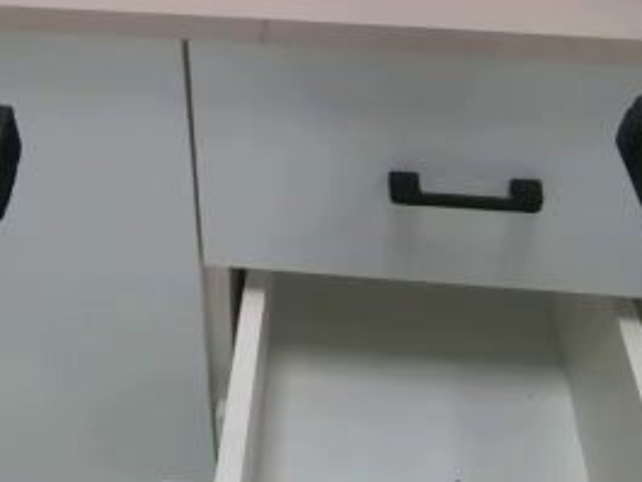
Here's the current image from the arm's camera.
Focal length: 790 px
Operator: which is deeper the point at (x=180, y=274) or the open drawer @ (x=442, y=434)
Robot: The open drawer @ (x=442, y=434).
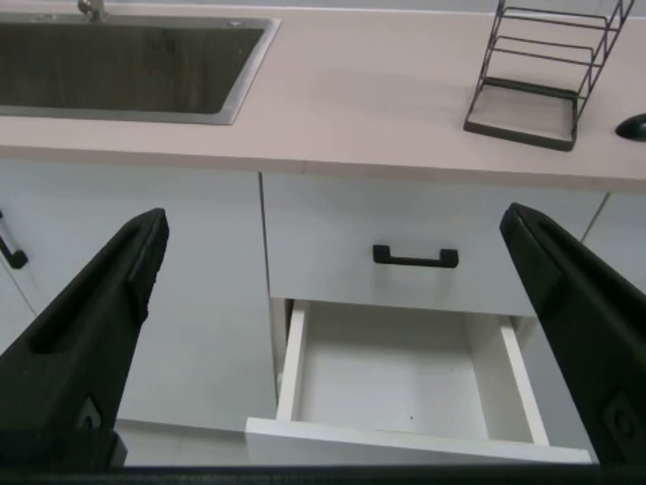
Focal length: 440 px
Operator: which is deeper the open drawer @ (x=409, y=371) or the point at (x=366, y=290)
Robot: The open drawer @ (x=409, y=371).
